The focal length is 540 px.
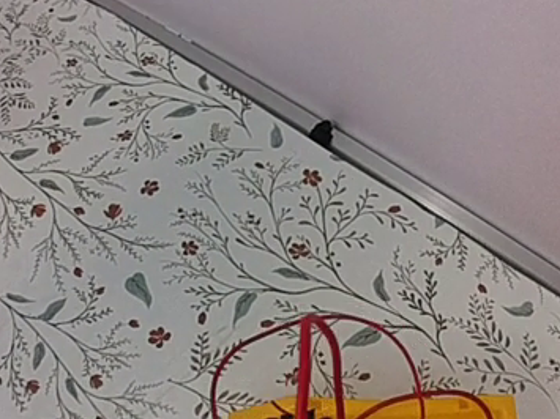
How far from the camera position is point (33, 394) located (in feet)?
1.214

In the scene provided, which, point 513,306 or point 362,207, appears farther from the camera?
point 362,207

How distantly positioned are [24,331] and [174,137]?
228 mm

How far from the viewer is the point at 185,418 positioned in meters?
0.367

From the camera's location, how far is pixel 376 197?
47.1 centimetres

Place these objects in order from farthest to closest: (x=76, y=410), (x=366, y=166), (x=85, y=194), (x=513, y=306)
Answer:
(x=366, y=166)
(x=85, y=194)
(x=513, y=306)
(x=76, y=410)

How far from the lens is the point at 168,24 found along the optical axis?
620 mm

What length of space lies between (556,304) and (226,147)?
32.9cm

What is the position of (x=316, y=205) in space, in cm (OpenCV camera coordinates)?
(3.1, -0.3, 46.6)

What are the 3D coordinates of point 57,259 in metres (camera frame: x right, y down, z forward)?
(-0.191, 0.045, 0.435)

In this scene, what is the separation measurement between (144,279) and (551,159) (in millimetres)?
336

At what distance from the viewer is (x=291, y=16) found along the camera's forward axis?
47.0 cm

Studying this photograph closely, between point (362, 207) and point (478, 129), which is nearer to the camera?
point (478, 129)

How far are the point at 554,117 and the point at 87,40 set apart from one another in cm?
51.0

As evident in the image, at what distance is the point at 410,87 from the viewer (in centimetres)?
43.2

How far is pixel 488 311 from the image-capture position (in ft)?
1.343

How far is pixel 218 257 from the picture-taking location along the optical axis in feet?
1.439

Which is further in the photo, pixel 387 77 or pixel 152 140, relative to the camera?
pixel 152 140

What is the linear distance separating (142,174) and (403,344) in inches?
10.73

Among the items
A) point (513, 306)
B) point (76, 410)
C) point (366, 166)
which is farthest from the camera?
point (366, 166)

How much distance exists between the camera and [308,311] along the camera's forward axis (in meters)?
0.414

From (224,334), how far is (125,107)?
0.263m

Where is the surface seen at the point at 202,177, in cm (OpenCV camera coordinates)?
(-7.0, -2.9, 48.3)
